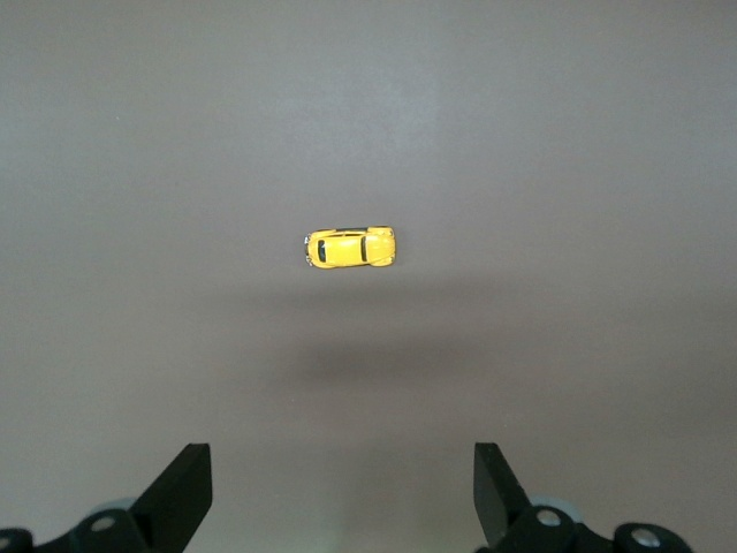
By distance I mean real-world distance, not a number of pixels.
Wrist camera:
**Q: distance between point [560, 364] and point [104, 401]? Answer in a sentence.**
The segment joining point [560, 364] and point [104, 401] has a length of 61.7cm.

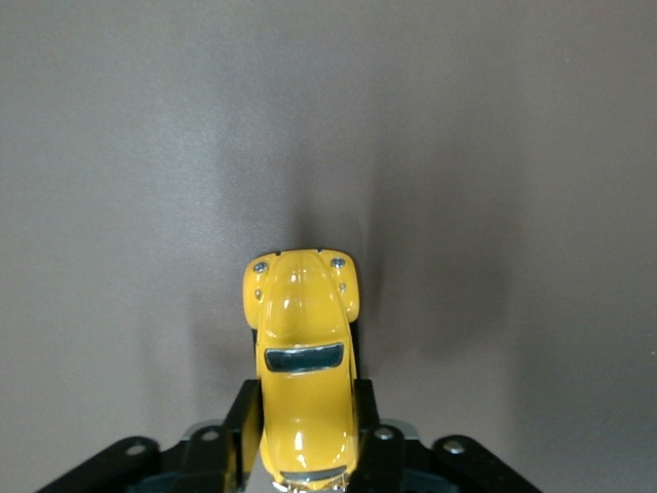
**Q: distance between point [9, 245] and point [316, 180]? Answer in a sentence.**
The segment joining point [9, 245] and point [316, 180] has a length of 13.2cm.

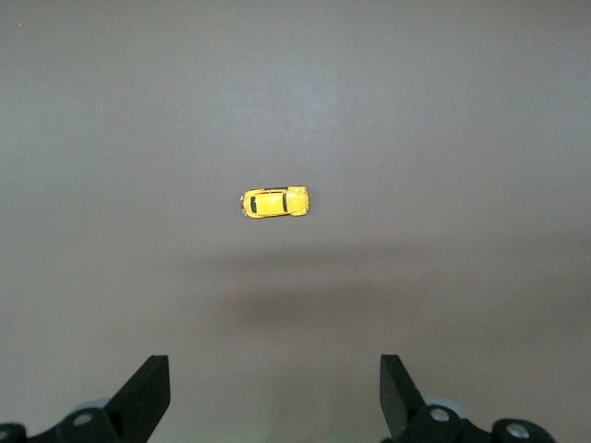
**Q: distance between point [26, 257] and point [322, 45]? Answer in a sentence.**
The segment joining point [26, 257] and point [322, 45] has a length of 61.4cm.

